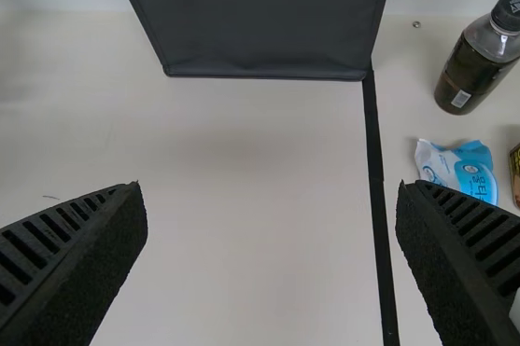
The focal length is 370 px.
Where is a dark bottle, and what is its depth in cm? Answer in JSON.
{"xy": [478, 58], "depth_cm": 41.6}
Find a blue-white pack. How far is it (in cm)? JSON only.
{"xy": [461, 170], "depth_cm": 41.1}
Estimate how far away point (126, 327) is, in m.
0.394
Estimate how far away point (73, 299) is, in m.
0.075
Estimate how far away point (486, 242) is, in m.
0.081
